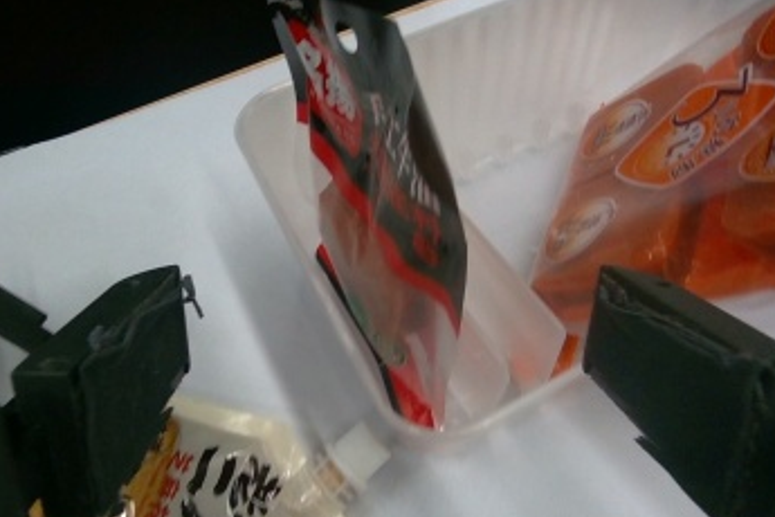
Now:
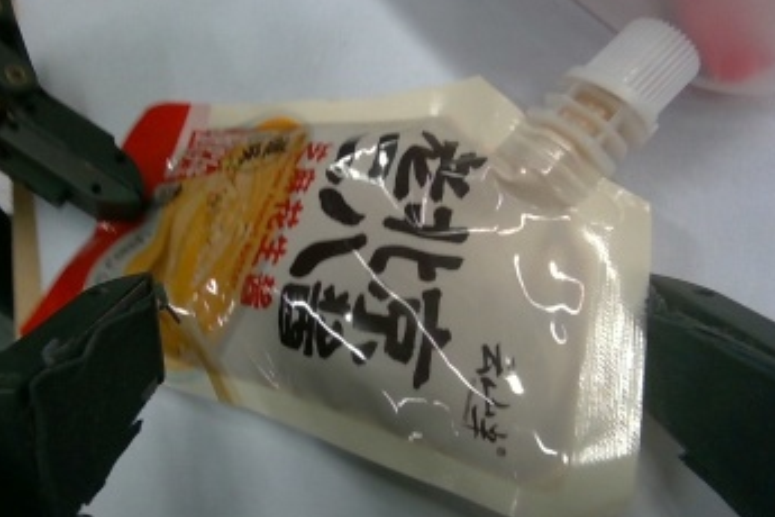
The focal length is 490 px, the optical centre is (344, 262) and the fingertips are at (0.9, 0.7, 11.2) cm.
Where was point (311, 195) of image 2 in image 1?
[176, 502]
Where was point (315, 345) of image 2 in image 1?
out of view
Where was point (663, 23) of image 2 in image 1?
[368, 433]
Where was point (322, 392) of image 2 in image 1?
out of view
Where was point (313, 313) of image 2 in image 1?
out of view
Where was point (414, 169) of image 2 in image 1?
[241, 490]
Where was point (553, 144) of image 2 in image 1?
[314, 490]
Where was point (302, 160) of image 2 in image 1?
[171, 468]
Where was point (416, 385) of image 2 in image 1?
out of view
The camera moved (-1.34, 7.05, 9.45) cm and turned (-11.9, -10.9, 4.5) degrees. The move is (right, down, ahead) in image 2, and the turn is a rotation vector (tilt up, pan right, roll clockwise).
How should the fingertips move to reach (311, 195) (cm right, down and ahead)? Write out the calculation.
In image 1: (176, 502)
Lens distortion: small
Corrected for the turn = (176, 502) rotated by (11.9, 10.9, -4.5) degrees = (297, 386)
Shift in y = 386 - 195 = 191 px
Pixels from centre = 386 - 262 = 124 px
Depth = (focal length · move down - pixels from centre · move ahead) / shift = (490 · 7.05 - 124 · 9.45) / 191 = (3454.5 - 1171.8) / 191 = 2282.7 / 191 = 12.0 cm
Right of the camera = (x - centre x) · depth / focal length = (311 - 344) · 12.0 / 490 = -0.8 cm
Down from the camera = (y - centre y) · depth / focal length = (195 - 262) · 12.0 / 490 = -1.6 cm
Offset = (right, down, depth) - fingertips = (-0.8, -1.6, 12.0) - (0.9, 0.7, 11.2) = (-1.7, -2.3, 0.8) cm
Would closing now pinch that exact spot? no
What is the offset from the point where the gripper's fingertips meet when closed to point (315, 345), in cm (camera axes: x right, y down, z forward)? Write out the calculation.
In image 1: out of view, so can't triangulate
Depth by eye ≈ 10.8 cm
Right of the camera = (x - centre x) · depth / focal length = (315 - 344) · 10.8 / 490 = -0.6 cm
Down from the camera = (y - centre y) · depth / focal length = (345 - 262) · 10.8 / 490 = 1.8 cm
Offset = (right, down, depth) - fingertips = (-0.6, 1.8, 10.8) - (0.9, 0.7, 11.2) = (-1.5, 1.1, -0.4) cm
Would closing now pinch that exact spot? yes
